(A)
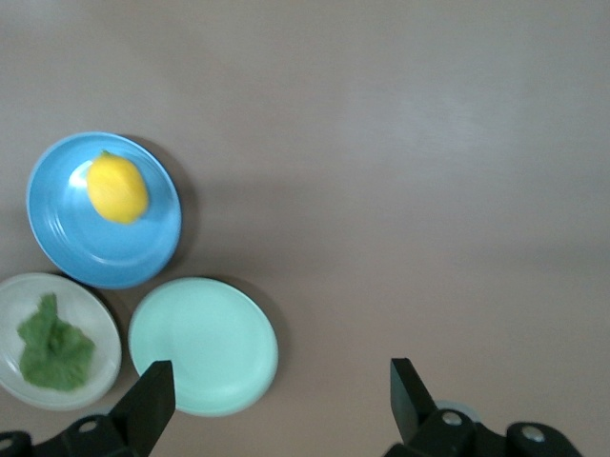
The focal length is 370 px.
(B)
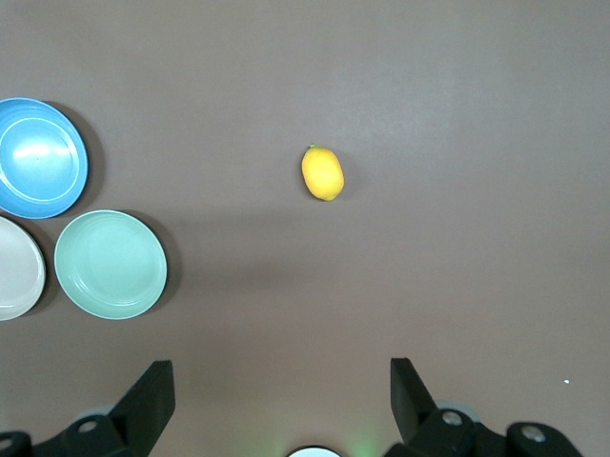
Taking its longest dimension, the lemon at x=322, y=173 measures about 88 millimetres.
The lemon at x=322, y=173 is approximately 62 millimetres in width.
